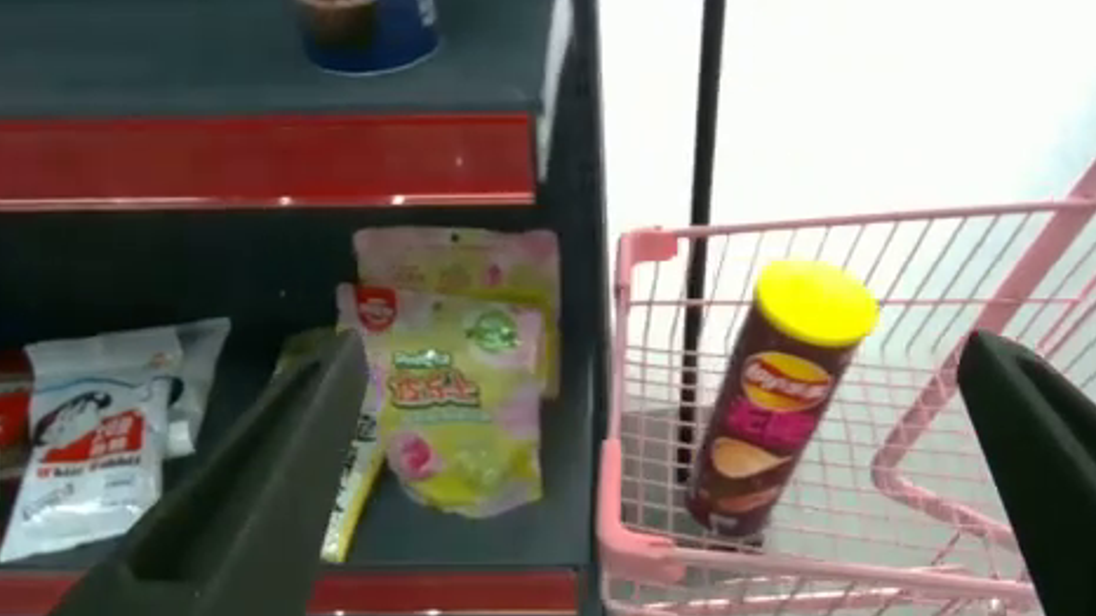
Q: Give the 3D coordinates of the yellow lid relative to the camera origin, in cm, with the axis convention x forward, y right, z down.
A: (43.2, 12.1, -4.6)
Q: Write the position of the red shelf lip relative to the camera as x, y, z, in cm, using the axes x forward, y right, z down.
A: (35.9, -8.1, -10.4)
